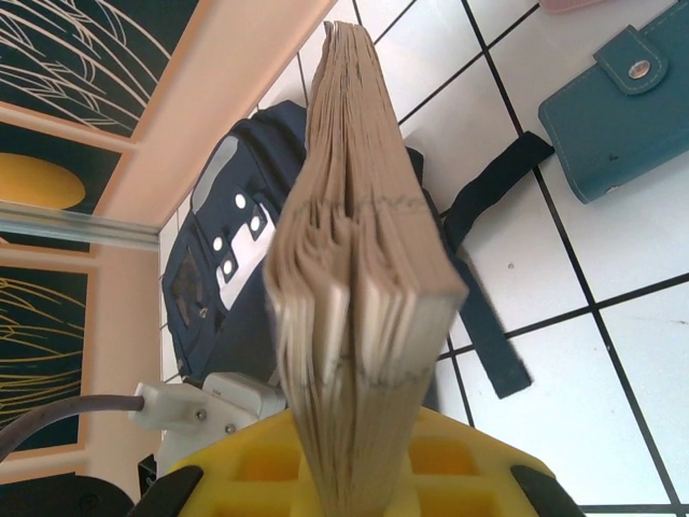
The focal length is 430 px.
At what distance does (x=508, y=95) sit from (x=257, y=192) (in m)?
0.234

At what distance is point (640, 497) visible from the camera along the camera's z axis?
8.31 inches

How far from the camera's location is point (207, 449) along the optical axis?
6.9cm

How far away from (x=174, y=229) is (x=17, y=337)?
0.310m

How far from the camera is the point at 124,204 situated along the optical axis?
0.810m

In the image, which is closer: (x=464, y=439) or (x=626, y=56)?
(x=464, y=439)

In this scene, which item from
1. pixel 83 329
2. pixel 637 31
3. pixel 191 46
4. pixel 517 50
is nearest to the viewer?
pixel 637 31

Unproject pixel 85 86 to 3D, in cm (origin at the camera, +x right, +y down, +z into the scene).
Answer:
(-34.4, -23.4, 55.9)

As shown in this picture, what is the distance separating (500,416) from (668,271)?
0.418 ft

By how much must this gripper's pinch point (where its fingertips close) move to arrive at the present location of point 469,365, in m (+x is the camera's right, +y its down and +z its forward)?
(0.084, 0.036, 0.199)

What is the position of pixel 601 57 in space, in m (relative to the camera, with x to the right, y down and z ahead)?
(0.144, -0.115, 0.236)

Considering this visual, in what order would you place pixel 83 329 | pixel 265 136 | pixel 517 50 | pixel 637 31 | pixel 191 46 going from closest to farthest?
pixel 637 31 → pixel 517 50 → pixel 265 136 → pixel 191 46 → pixel 83 329

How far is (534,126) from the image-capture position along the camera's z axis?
0.276 metres

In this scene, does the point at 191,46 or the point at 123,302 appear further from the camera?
the point at 123,302

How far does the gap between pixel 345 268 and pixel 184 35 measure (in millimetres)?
573

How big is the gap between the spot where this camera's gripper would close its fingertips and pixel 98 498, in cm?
12.6

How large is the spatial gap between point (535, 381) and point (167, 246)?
0.722m

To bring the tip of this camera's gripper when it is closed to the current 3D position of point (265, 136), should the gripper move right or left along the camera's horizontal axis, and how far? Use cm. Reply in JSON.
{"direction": "left", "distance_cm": 8.2}

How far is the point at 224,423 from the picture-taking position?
214mm

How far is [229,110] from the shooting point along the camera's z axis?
0.635 m

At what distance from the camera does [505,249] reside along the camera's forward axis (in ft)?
0.924

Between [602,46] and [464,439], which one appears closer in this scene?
[464,439]

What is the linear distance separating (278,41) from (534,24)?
1.162 feet

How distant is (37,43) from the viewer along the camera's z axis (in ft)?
1.627

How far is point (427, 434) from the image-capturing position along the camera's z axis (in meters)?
0.071

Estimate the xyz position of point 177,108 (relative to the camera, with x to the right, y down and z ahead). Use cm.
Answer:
(-24.4, -22.6, 61.7)

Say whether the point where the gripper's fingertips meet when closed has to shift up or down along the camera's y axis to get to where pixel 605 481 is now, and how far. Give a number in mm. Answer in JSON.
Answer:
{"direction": "down", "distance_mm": 81}
